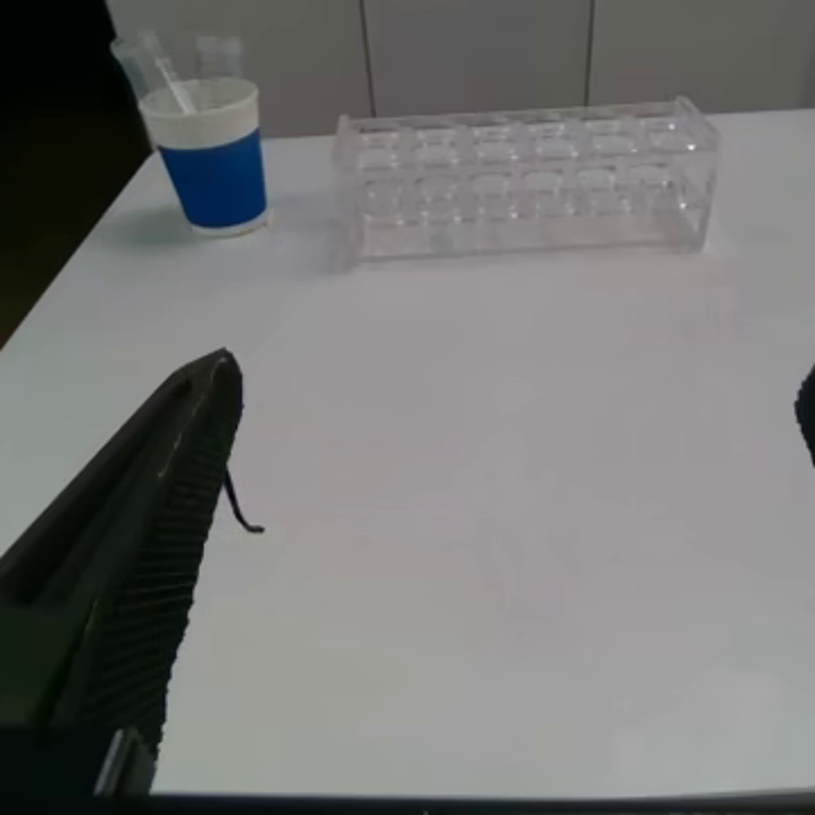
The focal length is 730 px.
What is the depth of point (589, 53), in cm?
131.7
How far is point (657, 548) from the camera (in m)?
0.300
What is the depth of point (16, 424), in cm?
37.6
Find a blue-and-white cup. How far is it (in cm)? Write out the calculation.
Position in the image: (209, 146)
Edge pixels: (196, 79), (209, 233)
Size in the image = sqrt((209 - 196)**2 + (233 - 79)**2) = 155 px
Real size ~ 10.5 cm
Depth = focal length * real size / size in the image = 730 * 10.5 / 155 = 49.5 cm
